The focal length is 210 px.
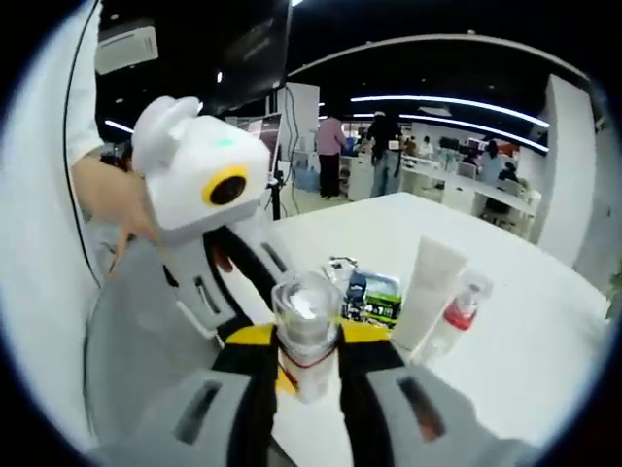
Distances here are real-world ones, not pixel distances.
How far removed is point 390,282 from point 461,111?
18.026ft

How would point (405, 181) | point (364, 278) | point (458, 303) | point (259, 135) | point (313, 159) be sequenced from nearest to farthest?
point (458, 303), point (364, 278), point (259, 135), point (405, 181), point (313, 159)

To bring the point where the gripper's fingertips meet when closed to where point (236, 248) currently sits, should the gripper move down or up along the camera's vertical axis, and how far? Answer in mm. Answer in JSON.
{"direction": "up", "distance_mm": 44}

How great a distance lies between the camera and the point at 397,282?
40.3 cm

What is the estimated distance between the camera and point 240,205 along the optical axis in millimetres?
118

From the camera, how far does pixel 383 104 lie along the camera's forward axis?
434.8 cm

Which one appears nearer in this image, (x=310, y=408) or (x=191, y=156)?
(x=191, y=156)

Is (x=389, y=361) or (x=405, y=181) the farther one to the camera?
(x=405, y=181)

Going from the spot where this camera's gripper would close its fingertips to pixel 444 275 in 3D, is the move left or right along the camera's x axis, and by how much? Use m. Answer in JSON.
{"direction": "right", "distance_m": 0.127}

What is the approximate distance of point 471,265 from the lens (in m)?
0.44

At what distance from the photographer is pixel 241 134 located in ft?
0.31

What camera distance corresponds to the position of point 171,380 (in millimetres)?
180

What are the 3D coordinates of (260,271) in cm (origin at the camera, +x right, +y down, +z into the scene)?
(-3.5, 2.8, 14.1)

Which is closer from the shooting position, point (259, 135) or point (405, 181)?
point (259, 135)

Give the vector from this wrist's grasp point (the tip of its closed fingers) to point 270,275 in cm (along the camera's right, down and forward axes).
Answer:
(-3.9, -2.5, 1.4)

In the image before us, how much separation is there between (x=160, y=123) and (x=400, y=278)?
18.51 inches

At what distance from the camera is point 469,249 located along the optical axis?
1.704 ft

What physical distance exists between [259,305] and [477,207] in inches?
106.56

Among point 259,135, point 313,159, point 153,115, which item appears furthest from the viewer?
point 313,159

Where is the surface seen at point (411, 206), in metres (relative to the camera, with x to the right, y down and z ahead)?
(0.491, -0.125, 0.889)

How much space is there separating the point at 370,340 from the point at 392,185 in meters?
2.79

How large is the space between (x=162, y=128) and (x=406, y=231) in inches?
27.51

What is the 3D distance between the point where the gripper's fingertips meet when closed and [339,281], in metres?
0.30

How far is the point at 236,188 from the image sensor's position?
3.92 inches

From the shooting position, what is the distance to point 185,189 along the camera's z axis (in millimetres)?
82

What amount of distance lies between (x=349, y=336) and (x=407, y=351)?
0.20 m

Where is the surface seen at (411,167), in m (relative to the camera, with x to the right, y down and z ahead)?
(1.341, -0.851, 2.344)
